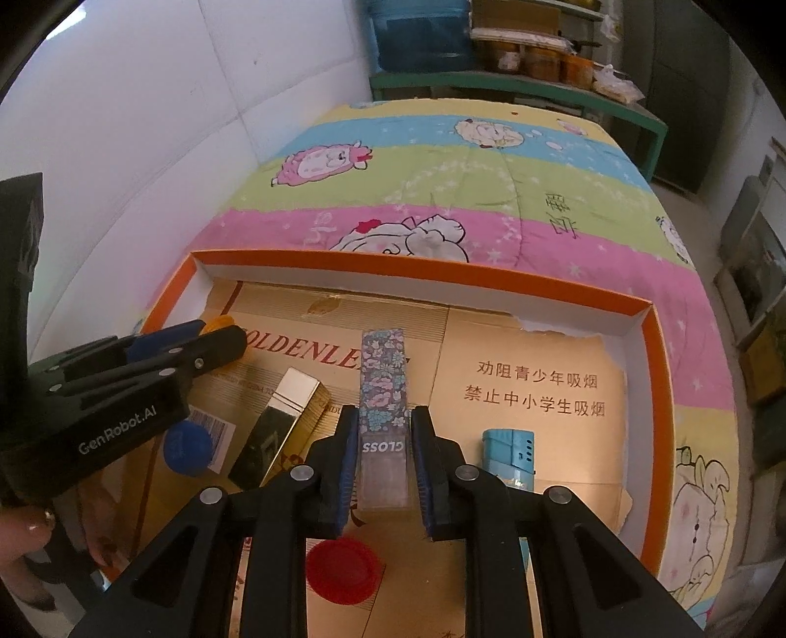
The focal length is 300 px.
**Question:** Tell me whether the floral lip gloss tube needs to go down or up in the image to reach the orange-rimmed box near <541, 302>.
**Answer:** up

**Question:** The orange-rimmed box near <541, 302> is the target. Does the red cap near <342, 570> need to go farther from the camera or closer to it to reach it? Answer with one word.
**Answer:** farther

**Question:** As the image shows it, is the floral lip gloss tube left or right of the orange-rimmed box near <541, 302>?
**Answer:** left

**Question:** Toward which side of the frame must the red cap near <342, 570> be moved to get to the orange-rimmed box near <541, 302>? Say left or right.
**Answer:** right

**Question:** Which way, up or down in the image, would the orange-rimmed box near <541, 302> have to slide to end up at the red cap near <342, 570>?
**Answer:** down

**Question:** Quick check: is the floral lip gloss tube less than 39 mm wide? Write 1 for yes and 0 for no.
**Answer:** 1

